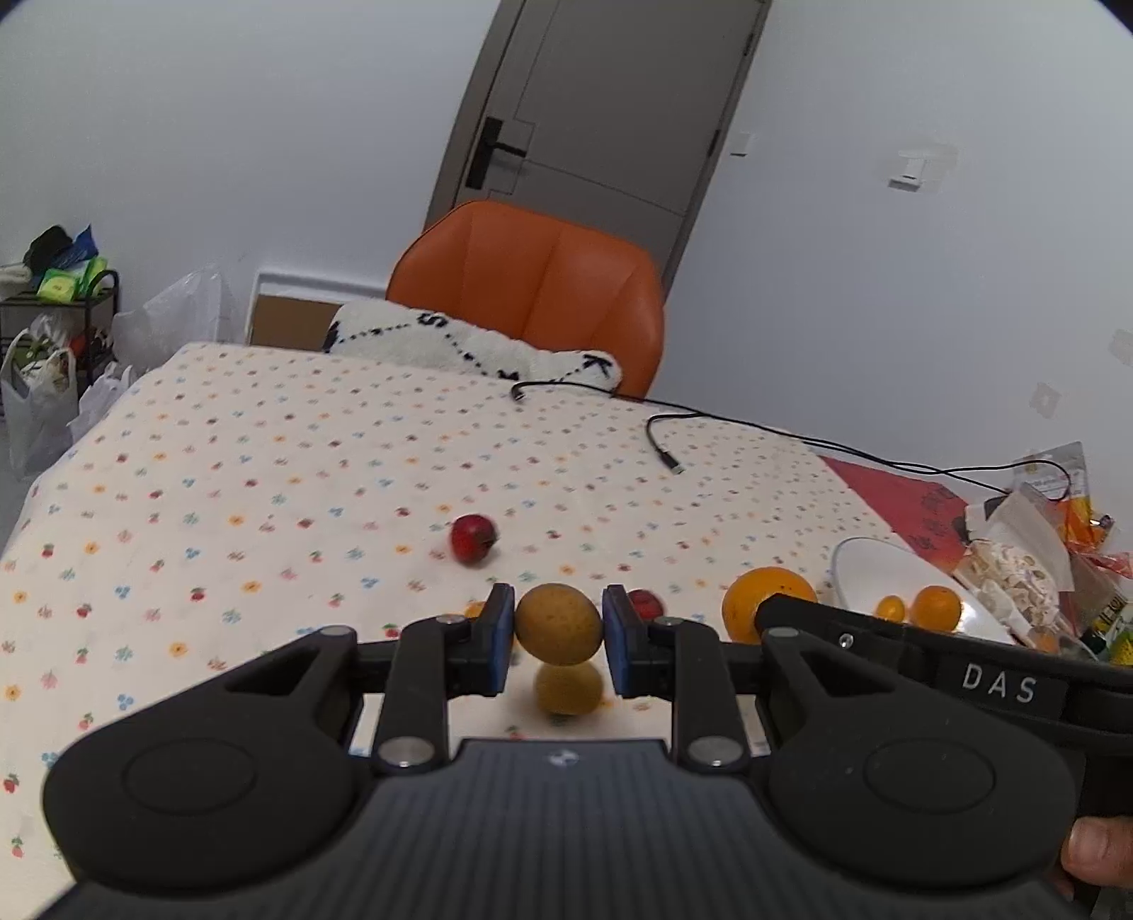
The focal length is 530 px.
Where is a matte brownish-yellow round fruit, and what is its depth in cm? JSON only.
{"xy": [558, 623], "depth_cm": 13.6}
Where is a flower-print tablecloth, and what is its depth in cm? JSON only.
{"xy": [248, 482], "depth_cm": 25.6}
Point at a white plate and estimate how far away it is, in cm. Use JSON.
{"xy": [868, 577], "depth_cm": 34.0}
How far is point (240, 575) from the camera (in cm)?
20.2
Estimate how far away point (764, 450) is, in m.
0.57
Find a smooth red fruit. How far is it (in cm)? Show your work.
Position in the image: (473, 538)
Edges: (457, 560), (484, 516)
Apparent span = √((484 − 457)² + (560 − 516)²) = 52 px
Actual span ≈ 2.7 cm
Distance = focal length × actual span ÷ apparent span = 530 × 2.7 ÷ 52 = 27.5 cm
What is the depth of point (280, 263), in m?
1.37
